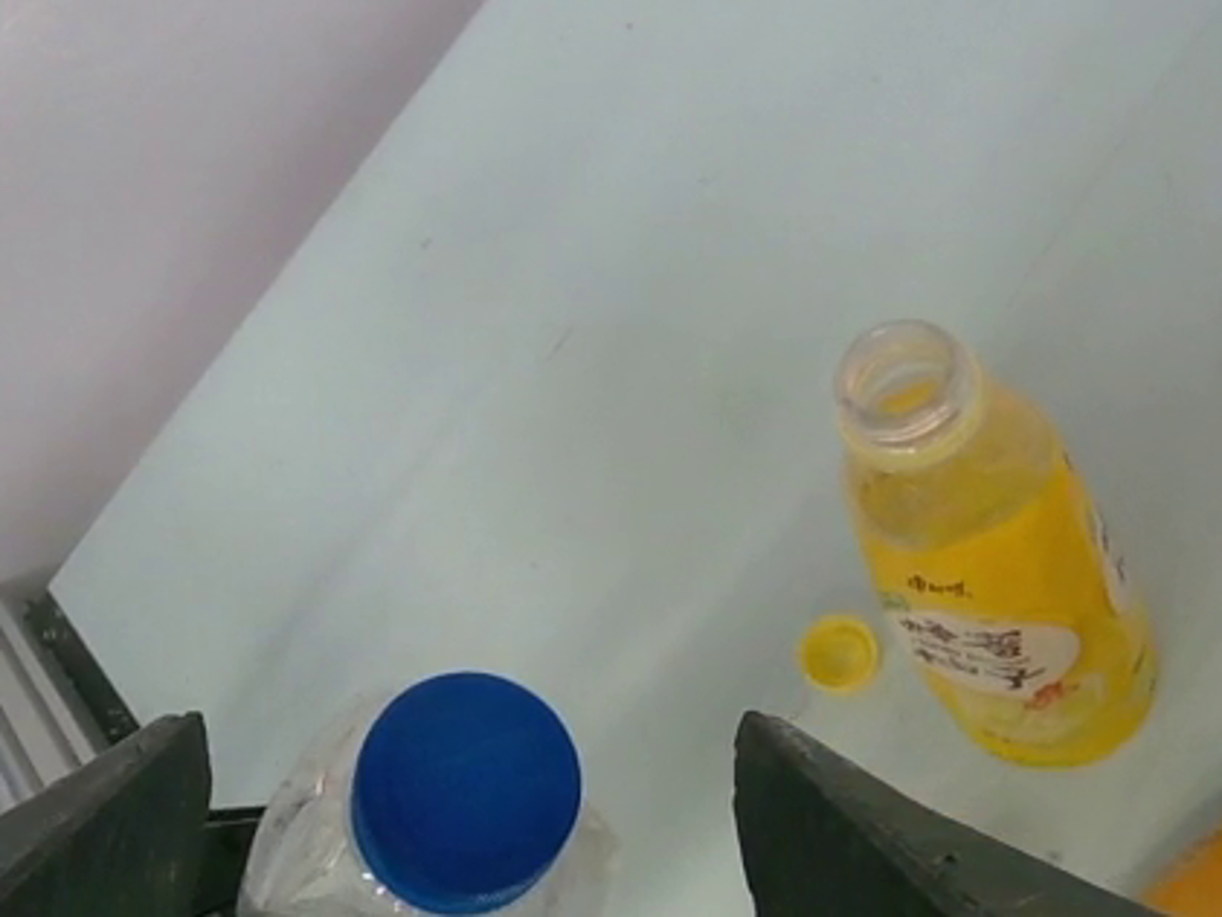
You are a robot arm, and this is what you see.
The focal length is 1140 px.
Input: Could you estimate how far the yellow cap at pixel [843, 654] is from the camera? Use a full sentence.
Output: From the lens, the yellow cap at pixel [843, 654] is about 443 mm away.
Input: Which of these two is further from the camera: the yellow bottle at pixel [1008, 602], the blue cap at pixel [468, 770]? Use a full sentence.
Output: Of the yellow bottle at pixel [1008, 602] and the blue cap at pixel [468, 770], the one with the larger depth is the yellow bottle.
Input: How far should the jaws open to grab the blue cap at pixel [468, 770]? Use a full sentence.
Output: The breadth of the blue cap at pixel [468, 770] is about 32 mm.
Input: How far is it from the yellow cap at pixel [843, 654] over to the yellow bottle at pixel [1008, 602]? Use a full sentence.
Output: Going straight from the yellow cap at pixel [843, 654] to the yellow bottle at pixel [1008, 602] covers 166 mm.
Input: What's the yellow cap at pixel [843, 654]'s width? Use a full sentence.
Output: The physical width of the yellow cap at pixel [843, 654] comes out to 31 mm.
